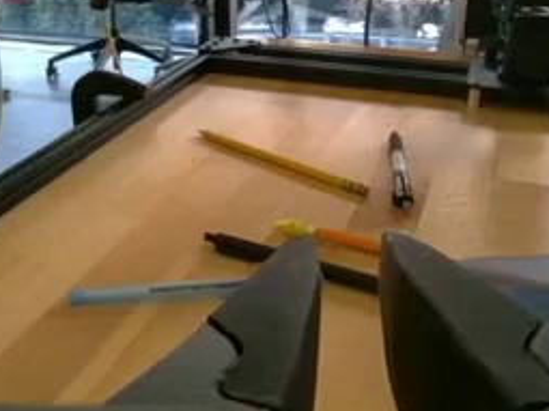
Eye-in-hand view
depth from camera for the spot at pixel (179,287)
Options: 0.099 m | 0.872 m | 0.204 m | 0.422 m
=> 0.422 m
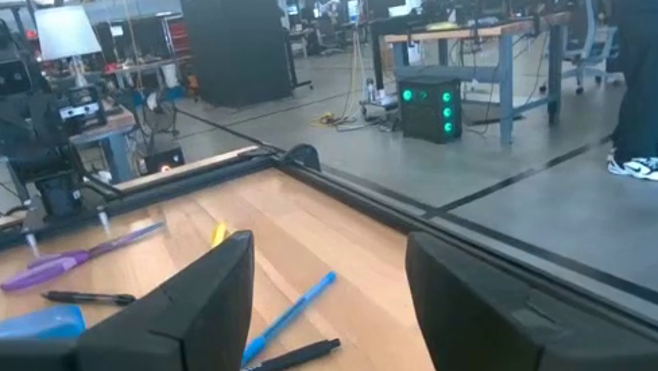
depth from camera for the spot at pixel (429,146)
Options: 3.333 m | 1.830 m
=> 3.333 m
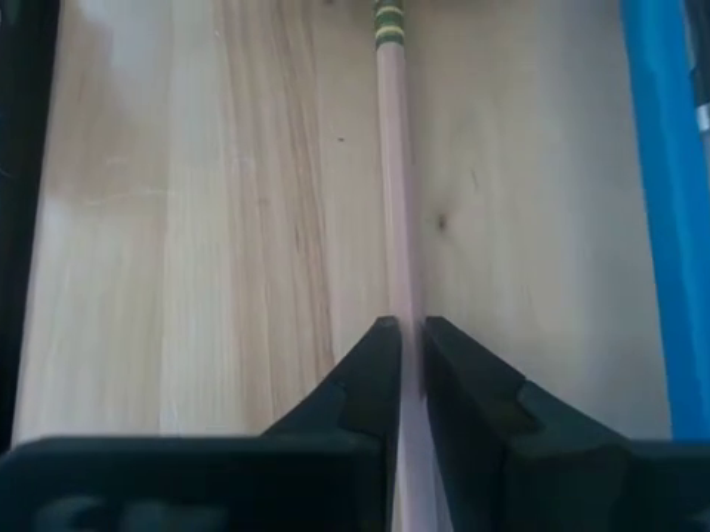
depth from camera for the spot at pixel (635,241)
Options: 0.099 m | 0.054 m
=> 0.099 m
